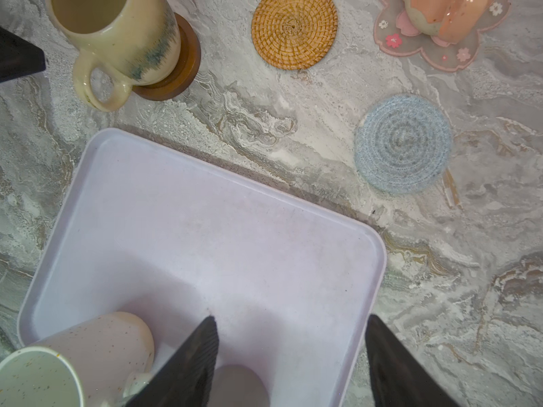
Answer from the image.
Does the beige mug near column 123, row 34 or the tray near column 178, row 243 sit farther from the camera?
The tray
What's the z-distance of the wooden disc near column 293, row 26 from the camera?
28.5 centimetres
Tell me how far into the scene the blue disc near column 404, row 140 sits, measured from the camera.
25.9 centimetres
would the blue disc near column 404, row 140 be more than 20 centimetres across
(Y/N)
N
